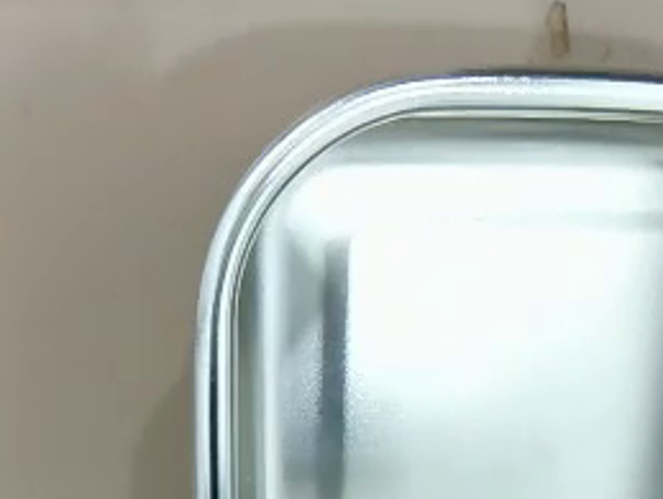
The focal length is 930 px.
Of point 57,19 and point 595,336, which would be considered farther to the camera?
point 595,336

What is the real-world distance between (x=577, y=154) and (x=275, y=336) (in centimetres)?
6.4

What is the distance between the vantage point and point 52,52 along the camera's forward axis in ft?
0.477

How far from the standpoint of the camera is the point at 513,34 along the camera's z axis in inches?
6.17

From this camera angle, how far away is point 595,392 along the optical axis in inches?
7.02

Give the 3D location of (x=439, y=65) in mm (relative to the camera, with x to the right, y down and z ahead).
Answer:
(18, -32, 156)

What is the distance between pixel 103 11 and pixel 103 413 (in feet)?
0.229

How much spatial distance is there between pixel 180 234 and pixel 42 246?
0.024 meters

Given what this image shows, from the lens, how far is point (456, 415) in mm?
174

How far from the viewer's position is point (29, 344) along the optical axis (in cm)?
15.5

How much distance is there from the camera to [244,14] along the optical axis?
149mm

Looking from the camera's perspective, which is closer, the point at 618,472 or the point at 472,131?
the point at 472,131

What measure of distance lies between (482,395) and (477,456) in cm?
1.3

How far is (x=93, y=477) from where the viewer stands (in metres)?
0.162

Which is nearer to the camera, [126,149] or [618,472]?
[126,149]

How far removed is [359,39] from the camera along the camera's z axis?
153 millimetres

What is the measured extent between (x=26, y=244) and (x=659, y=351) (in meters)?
0.122

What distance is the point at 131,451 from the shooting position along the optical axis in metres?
0.162

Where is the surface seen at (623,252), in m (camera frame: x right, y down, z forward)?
(0.056, -0.001, 0.172)

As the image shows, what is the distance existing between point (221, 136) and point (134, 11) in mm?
25

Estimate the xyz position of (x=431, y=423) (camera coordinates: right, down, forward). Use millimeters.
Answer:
(19, 33, 174)
